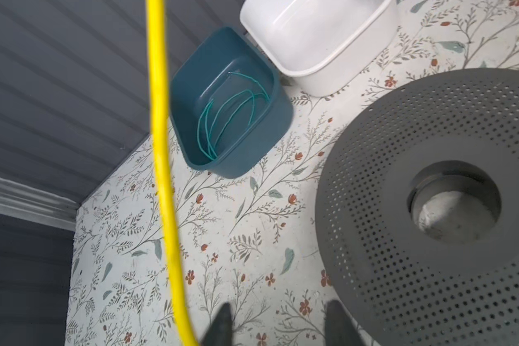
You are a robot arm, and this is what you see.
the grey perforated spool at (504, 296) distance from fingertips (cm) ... 14.1
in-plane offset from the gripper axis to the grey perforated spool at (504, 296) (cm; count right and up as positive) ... 12.6, -4.6
